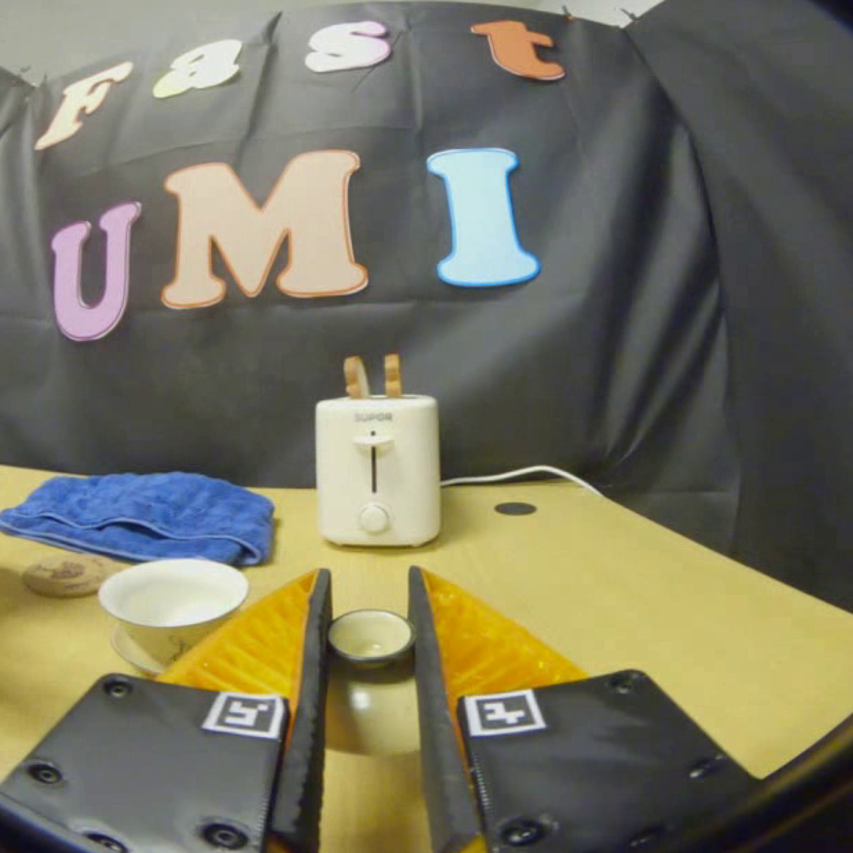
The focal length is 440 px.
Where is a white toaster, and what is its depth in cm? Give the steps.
Location: (376, 431)
Opposite edges: (316, 472), (437, 469)
Apparent span = √((437 - 316)² + (472 - 469)²) = 121 px
True span ≈ 13.6 cm
Depth = focal length × true span / apparent span = 440 × 13.6 / 121 = 49.5 cm
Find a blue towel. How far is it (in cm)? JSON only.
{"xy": [142, 518], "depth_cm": 42.5}
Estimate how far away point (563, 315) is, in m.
0.73
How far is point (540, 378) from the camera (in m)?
0.75
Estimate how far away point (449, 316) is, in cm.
78.1
